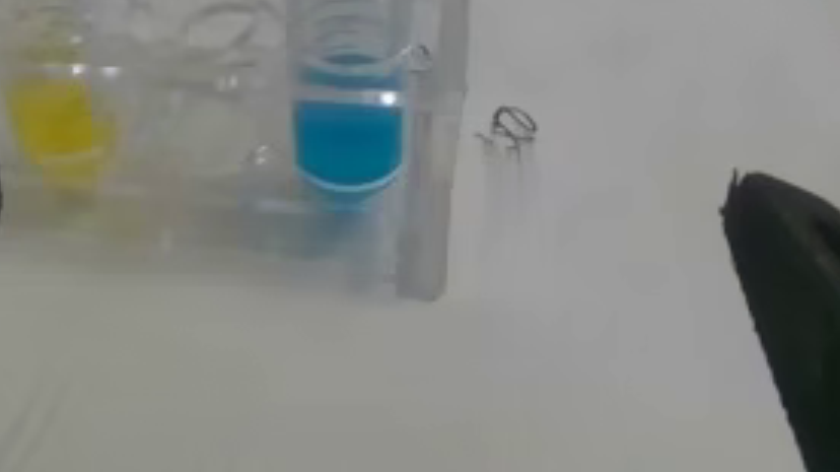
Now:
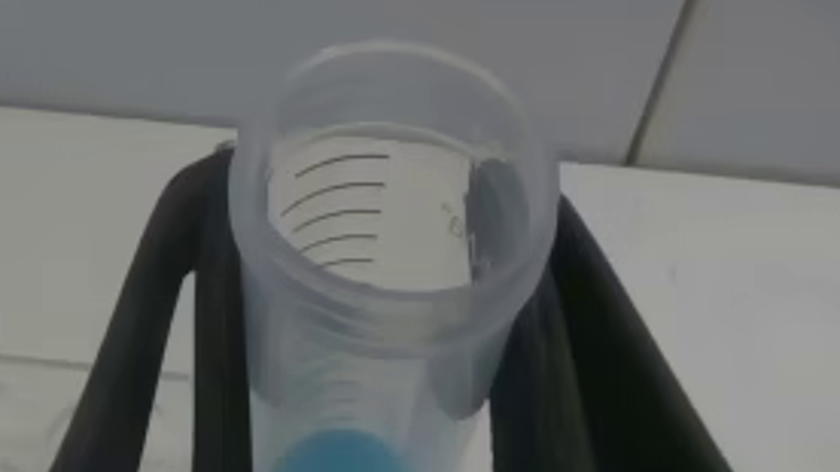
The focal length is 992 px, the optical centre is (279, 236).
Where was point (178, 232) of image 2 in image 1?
on the gripper
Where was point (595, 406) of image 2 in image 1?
on the gripper
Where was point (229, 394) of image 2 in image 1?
on the gripper
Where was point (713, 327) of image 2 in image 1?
out of view
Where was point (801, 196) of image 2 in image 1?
out of view
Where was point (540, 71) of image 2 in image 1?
out of view
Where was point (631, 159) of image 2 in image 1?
out of view
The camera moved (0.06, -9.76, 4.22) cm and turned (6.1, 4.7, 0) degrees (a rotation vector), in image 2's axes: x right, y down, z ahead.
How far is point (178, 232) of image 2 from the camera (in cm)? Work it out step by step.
Match in image 1: it moves with the camera, so can't triangulate
Depth ≈ 11.2 cm
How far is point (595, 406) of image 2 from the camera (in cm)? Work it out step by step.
Match in image 1: it moves with the camera, so can't triangulate
Depth ≈ 8.9 cm
